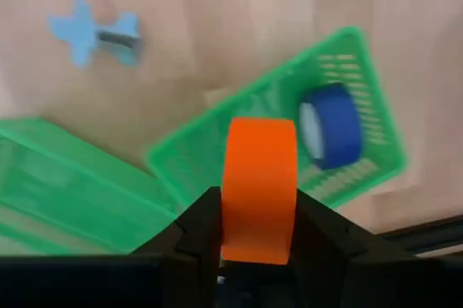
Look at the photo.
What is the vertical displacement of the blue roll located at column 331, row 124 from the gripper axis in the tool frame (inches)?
up 0.4 inches

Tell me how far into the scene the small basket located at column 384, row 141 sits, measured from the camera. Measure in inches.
7.8 inches

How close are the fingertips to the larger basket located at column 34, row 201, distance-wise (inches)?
8.8 inches

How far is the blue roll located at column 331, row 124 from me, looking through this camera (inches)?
7.2 inches

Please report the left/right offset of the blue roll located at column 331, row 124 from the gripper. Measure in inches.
right 2.2 inches

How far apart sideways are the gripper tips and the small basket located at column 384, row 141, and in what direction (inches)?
right 3.9 inches

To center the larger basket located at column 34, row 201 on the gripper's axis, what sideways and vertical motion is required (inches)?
left 7.1 inches, then down 2.6 inches

